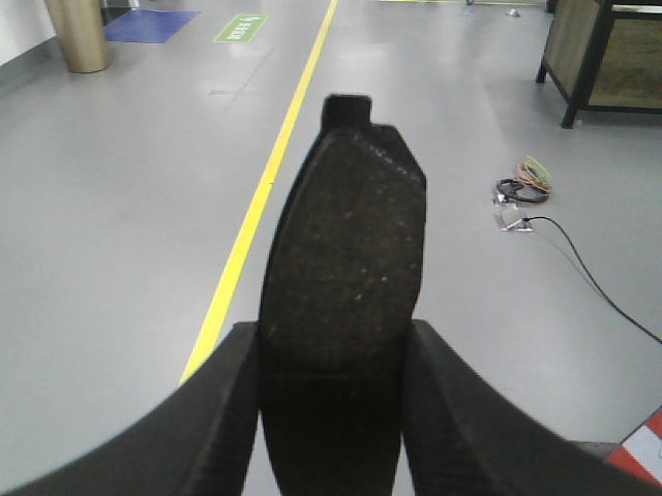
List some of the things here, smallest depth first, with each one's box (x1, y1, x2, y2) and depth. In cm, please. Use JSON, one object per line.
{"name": "red and white box", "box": [605, 408, 662, 487], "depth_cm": 92.6}
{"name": "beige cylindrical bin", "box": [44, 0, 110, 73], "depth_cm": 293.0}

